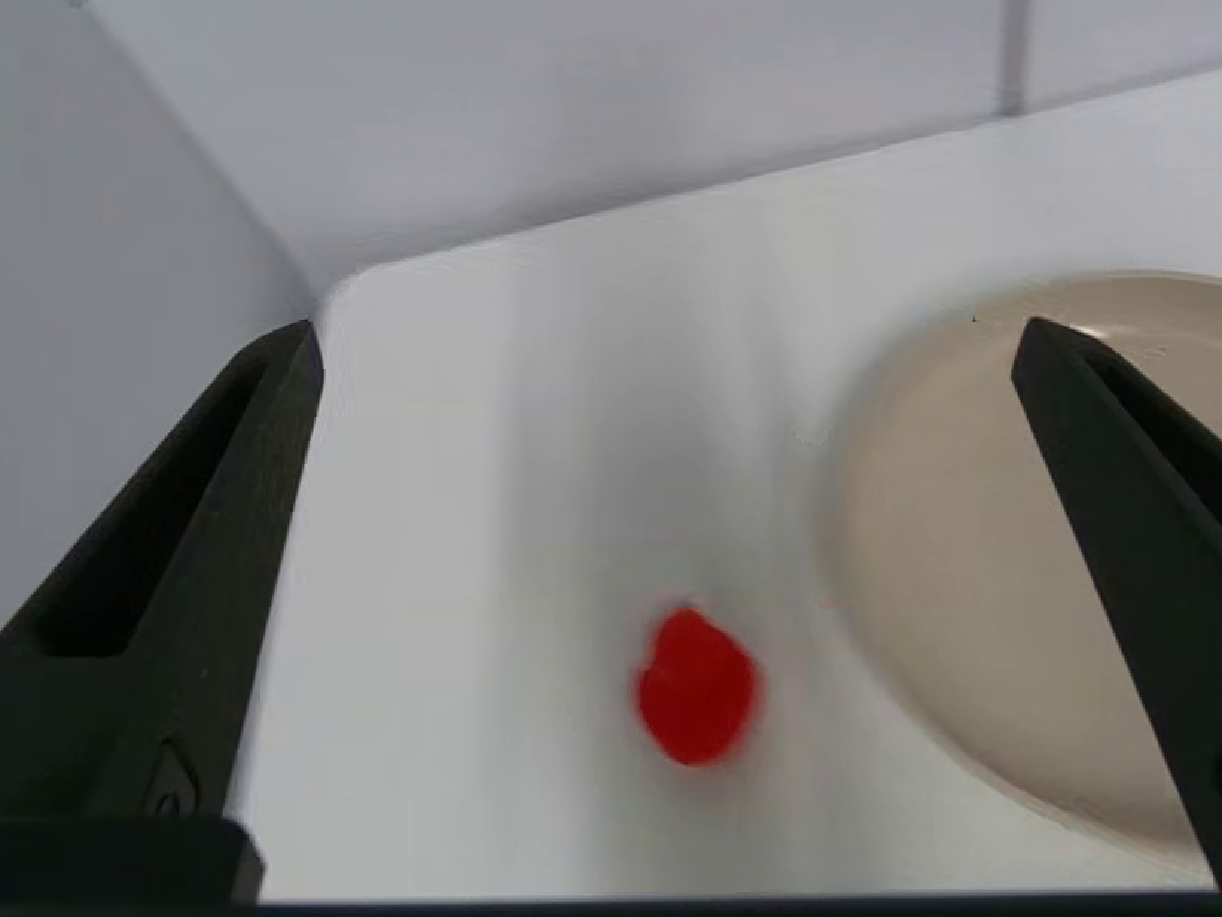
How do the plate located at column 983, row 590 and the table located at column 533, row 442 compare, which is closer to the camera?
plate
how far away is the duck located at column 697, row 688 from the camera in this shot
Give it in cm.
34
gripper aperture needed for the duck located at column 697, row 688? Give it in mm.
46
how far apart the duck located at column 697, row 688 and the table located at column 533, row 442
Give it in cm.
15
